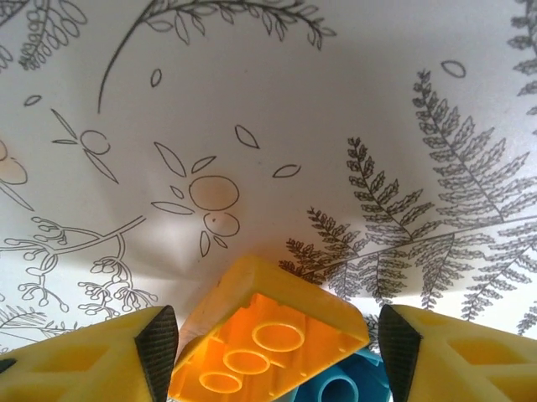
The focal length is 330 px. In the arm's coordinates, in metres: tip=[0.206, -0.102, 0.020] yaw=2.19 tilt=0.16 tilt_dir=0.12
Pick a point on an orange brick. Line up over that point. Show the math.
Orange brick: pixel (268, 336)
Going straight down, the gripper lands at: (277, 320)
Error right in the image ~ -0.001 m
Error up in the image ~ 0.008 m, ignoring height (the point only appears below the landing spot because of the viewpoint)
Image right, in the arm's axes = (cos(yaw), sin(yaw)) = (cos(2.19), sin(2.19)) = (-0.580, 0.814)
Image up, in the arm's axes = (-sin(yaw), cos(yaw)) = (-0.814, -0.580)
Move = error right * image right + error up * image up = -0.001 * (-0.580, 0.814) + 0.008 * (-0.814, -0.580) = (-0.006, -0.005) m
Goal = tip + move = (0.206, -0.102) + (-0.006, -0.005) = (0.200, -0.107) m
Length of the move = sqrt((-0.006)**2 + (-0.005)**2) = 0.008 m
Lined up already (within 0.02 m)? 0.008 < 0.02, so yes
